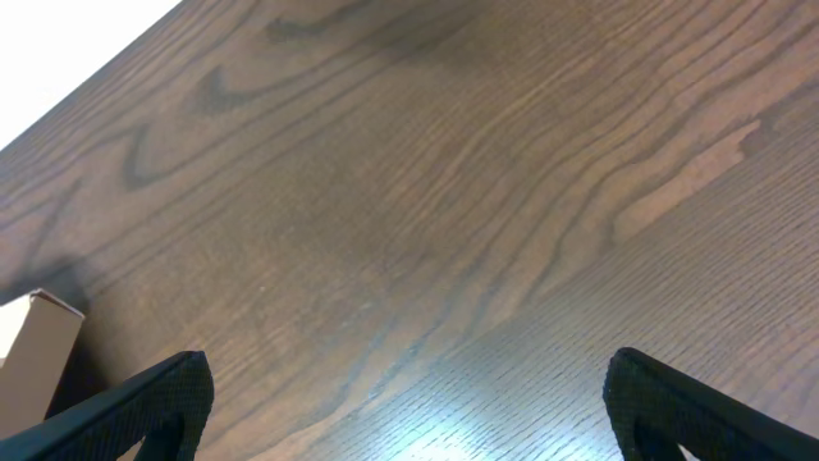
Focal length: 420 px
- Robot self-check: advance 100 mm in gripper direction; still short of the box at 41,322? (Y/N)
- Y
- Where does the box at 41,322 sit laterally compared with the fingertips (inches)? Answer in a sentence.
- The off-center distance of the box at 41,322 from the gripper centerline is 10.7 in left.
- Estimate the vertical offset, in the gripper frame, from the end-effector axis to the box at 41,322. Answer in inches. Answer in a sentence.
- The up/down move of the end effector in its own frame that lines it up with the box at 41,322 is 4.6 in down.
